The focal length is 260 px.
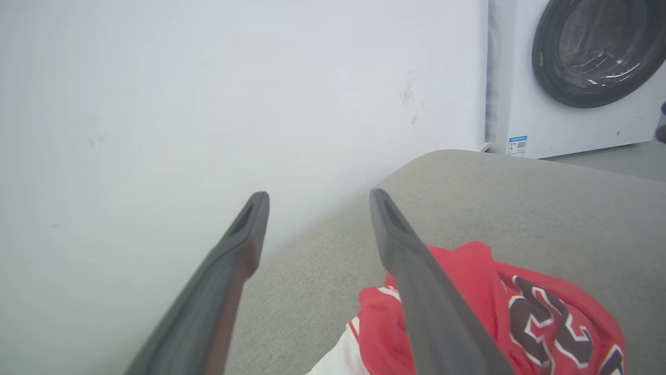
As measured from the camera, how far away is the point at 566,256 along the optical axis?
29.3cm

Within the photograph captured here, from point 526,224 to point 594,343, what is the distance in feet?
0.704

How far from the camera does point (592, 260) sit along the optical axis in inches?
11.11

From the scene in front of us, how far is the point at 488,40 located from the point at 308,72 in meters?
0.895

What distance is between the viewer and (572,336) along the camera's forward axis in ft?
0.529

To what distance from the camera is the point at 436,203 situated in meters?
0.442

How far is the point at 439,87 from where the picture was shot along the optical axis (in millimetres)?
879

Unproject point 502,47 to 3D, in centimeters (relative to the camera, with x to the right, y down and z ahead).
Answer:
(67.9, -53.0, 99.8)

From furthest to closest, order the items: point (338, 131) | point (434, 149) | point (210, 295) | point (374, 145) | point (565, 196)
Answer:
1. point (434, 149)
2. point (374, 145)
3. point (338, 131)
4. point (565, 196)
5. point (210, 295)

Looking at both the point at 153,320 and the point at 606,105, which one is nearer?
the point at 153,320

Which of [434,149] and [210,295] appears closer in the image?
[210,295]

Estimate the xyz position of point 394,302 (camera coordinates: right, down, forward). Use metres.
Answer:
(0.053, 0.106, 0.217)

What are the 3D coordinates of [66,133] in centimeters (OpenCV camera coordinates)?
(-38.8, -6.6, 35.1)

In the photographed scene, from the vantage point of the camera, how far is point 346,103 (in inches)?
25.49

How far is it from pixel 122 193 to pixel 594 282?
2.123 ft

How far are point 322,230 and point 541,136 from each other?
3.921 feet

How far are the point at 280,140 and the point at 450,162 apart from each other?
1.271ft

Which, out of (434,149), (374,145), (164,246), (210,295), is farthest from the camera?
(434,149)

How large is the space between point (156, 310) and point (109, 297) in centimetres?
8.3

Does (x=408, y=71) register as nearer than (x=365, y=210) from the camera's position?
No

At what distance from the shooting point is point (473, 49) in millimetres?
977

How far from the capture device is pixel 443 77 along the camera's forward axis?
0.884 meters

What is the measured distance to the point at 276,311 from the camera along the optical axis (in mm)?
315
